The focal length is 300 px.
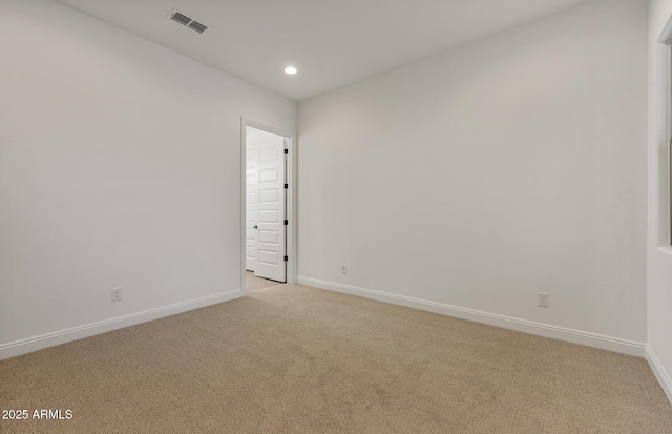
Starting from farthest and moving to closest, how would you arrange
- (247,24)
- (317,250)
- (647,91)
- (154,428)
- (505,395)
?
(317,250)
(247,24)
(647,91)
(505,395)
(154,428)

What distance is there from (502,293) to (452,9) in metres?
2.72

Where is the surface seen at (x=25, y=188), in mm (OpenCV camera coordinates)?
(-2530, -231, 2453)

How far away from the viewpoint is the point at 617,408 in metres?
1.75

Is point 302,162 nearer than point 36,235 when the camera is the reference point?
No

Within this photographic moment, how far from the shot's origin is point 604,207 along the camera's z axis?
252 cm

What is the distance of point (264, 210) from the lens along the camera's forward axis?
5.35 meters

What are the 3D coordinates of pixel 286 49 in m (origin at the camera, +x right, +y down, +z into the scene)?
(-0.55, -1.85, 3.34)

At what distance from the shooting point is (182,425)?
5.27 ft

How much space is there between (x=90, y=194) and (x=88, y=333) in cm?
128

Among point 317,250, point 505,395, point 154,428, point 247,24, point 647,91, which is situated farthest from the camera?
point 317,250

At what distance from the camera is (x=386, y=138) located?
12.8 ft

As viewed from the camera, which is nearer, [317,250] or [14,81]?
[14,81]

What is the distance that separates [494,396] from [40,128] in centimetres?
398

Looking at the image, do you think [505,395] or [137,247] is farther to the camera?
[137,247]

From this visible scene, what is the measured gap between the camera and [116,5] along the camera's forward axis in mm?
2658

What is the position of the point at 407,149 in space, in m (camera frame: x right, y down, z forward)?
(0.89, -0.83, 3.71)

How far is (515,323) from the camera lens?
2.93 m

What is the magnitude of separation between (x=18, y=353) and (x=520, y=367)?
3898mm

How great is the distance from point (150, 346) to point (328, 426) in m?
1.82

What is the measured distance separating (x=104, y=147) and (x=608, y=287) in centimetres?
467

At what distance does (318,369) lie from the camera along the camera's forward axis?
7.15 ft

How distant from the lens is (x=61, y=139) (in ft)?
8.65
